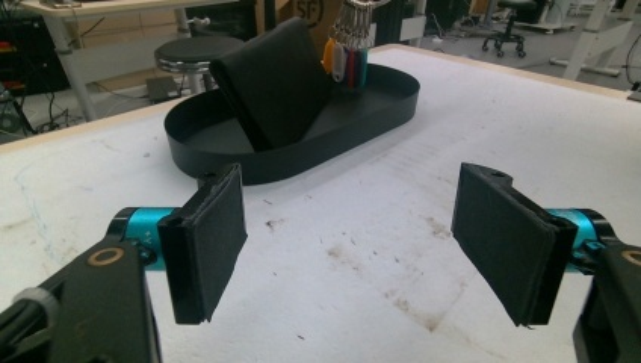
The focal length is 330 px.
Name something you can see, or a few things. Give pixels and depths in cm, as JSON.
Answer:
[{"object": "black wallet", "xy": [274, 80], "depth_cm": 30.0}]

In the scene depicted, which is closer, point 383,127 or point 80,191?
point 80,191

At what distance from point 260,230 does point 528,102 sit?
15.39 inches

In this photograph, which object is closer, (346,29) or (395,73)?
(346,29)

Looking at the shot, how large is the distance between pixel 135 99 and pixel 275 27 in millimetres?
2045

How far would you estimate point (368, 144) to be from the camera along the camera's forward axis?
32.0cm

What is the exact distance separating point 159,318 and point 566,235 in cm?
17.6

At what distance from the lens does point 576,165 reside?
0.966 feet

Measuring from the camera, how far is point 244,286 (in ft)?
0.60

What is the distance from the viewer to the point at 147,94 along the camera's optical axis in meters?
2.07

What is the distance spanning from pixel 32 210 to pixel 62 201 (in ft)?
0.06

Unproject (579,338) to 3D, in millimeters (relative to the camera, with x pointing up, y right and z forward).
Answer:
(-34, 56, 70)

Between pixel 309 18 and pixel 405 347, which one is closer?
pixel 405 347

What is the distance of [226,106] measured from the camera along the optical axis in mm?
367

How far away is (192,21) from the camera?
170.5 centimetres

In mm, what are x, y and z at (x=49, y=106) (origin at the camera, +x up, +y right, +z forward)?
(417, -1536, 1845)

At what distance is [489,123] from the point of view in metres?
0.37

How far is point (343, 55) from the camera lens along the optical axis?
15.80 inches
